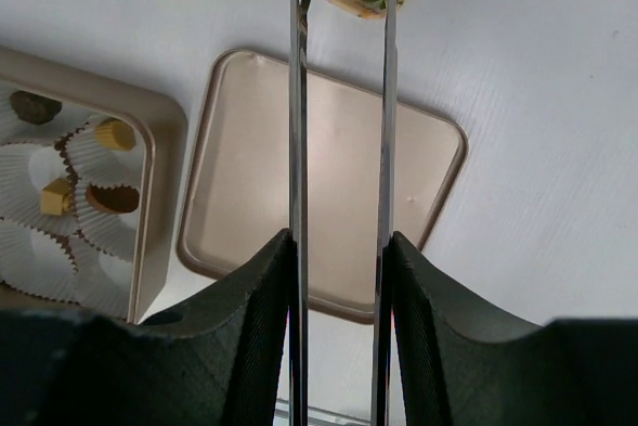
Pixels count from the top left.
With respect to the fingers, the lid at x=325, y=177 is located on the left.
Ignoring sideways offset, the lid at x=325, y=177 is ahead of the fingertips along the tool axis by 12.8 centimetres.
